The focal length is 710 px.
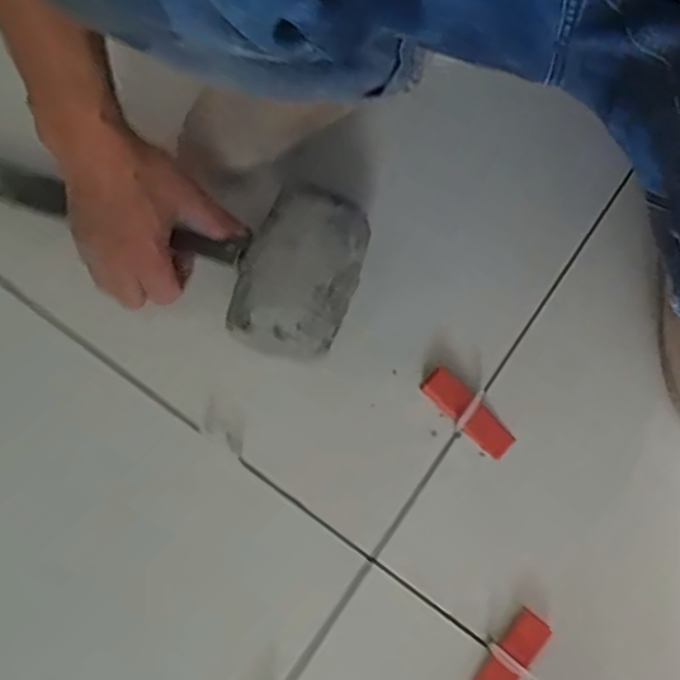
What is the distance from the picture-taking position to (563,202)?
56.7cm

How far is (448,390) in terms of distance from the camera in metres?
0.487

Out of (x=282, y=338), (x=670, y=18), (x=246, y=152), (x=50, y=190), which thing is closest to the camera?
(x=670, y=18)

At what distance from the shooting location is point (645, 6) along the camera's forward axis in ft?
0.957

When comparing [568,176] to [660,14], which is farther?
[568,176]

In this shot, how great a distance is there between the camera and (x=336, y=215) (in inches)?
17.99

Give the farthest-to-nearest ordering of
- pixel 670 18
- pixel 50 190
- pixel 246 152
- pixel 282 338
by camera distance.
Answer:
pixel 50 190, pixel 246 152, pixel 282 338, pixel 670 18

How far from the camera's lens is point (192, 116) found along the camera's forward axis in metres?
0.525

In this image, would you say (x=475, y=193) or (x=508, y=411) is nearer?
(x=508, y=411)

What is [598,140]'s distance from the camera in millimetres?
560

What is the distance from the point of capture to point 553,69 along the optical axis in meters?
0.404

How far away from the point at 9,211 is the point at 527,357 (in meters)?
0.409

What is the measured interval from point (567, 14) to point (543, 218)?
0.759ft

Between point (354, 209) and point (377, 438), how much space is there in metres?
0.157

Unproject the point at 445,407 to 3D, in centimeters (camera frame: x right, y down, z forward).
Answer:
(7.3, 4.6, 48.5)

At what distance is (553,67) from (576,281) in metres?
0.173

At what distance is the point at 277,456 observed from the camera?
49.0 cm

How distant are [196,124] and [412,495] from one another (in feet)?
1.021

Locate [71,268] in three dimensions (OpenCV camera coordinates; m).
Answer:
(-0.243, -0.065, 0.656)

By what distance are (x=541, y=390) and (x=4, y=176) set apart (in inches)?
16.91

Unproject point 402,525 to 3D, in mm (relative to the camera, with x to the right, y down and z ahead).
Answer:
(42, 123, 474)

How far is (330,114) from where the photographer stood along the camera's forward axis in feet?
1.773

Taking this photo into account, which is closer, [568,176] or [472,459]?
[472,459]
